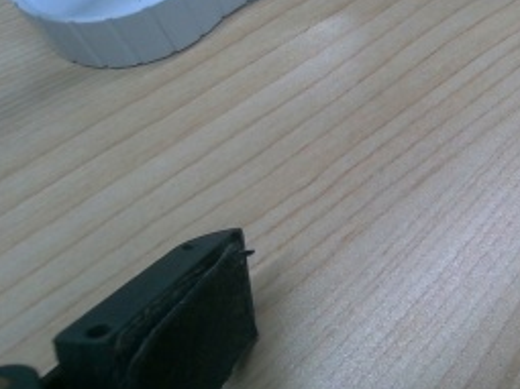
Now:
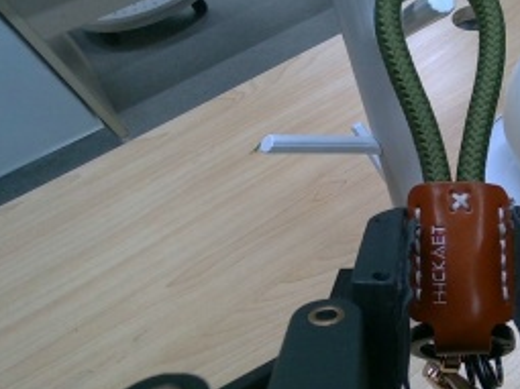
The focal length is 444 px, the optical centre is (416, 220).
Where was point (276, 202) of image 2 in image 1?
out of view
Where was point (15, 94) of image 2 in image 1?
out of view
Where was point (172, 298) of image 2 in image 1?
out of view
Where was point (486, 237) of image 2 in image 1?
moved
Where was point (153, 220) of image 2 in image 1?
out of view
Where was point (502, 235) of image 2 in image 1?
moved
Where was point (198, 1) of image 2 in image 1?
out of view
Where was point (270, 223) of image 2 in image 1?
out of view
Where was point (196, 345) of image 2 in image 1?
out of view
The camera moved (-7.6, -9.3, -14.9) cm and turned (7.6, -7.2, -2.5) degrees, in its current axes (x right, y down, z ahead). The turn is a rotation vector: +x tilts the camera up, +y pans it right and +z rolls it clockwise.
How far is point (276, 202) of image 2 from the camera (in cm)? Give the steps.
Same point in image 1: out of view, so can't triangulate
Depth by eye ≈ 36.1 cm
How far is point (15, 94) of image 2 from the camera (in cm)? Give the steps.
Same point in image 1: out of view, so can't triangulate
Depth by eye ≈ 113.6 cm
